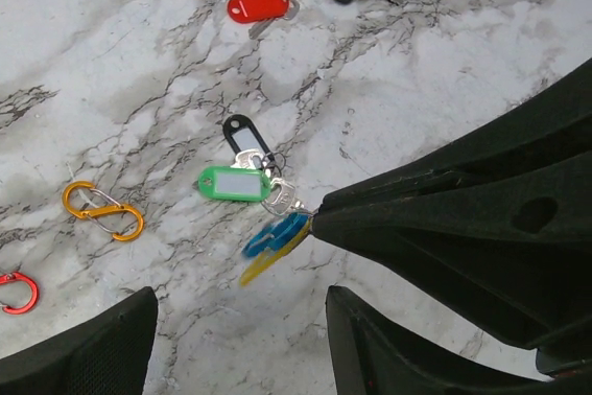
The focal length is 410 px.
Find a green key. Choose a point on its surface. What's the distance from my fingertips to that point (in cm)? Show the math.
Where the fingertips would meet: pixel (241, 296), depth ≈ 14.9 cm
Green key: pixel (219, 182), depth ≈ 27.1 cm
Ahead = object depth - fingertip depth = 27.1 - 14.9 = 12.2 cm
Right of the fingertips ≈ -2.0 cm
Down from the fingertips ≈ -6.0 cm
Distance = sqrt(ahead^2 + right^2 + down^2) = sqrt(12.2^2 + (-2.0)^2 + (-6.0)^2) = 13.7 cm
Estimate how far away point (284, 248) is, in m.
0.176
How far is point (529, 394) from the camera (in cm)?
4.3
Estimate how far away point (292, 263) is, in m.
0.279
